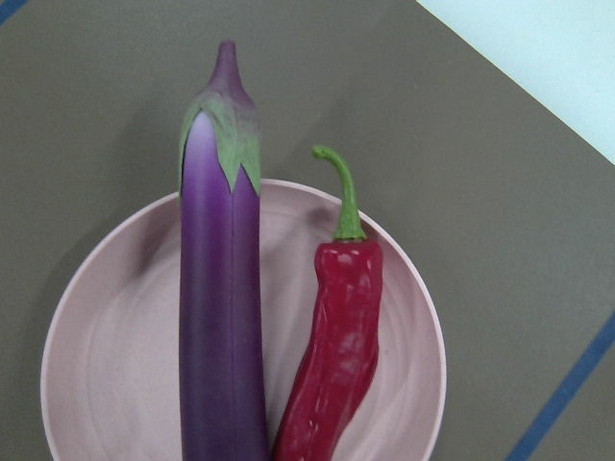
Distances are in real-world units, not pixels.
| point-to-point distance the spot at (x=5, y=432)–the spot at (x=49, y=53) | 8.4 inches |
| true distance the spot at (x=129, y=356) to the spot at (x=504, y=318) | 8.5 inches |
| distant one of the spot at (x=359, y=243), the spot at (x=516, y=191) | The spot at (x=516, y=191) |
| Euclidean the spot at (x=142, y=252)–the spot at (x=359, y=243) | 4.6 inches |
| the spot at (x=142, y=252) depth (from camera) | 9.4 inches |
